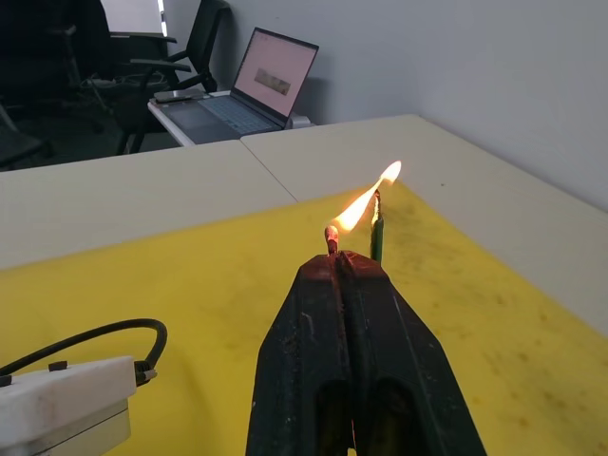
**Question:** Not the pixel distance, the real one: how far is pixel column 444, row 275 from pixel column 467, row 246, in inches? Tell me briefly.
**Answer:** Measured in 3D, the distance from pixel column 444, row 275 to pixel column 467, row 246 is 2.7 inches.

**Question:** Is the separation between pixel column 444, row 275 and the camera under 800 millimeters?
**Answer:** yes

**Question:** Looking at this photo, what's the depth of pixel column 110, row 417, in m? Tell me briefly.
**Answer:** Pixel column 110, row 417 sits 0.118 meters from the camera.

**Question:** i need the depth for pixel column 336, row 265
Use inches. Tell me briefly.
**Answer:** The range from the camera to pixel column 336, row 265 is 3.4 inches.

